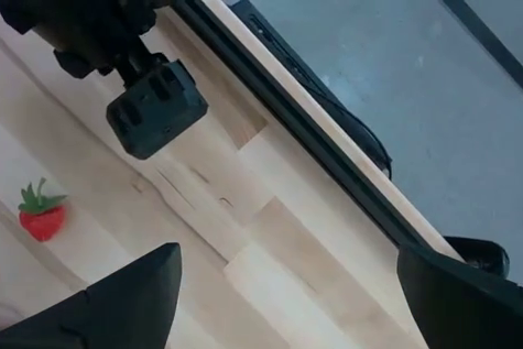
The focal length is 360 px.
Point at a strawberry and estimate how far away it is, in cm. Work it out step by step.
Position in the image: (41, 216)
Edges: (22, 189), (59, 227)
Span in pixels = √((59 − 22)² + (227 − 189)²) = 53 px
Physical span ≈ 4.3 cm
Depth = focal length × physical span ÷ span in pixels = 360 × 4.3 ÷ 53 = 29.2 cm
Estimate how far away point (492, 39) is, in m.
1.42
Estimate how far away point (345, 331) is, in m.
0.34
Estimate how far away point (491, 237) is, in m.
1.33
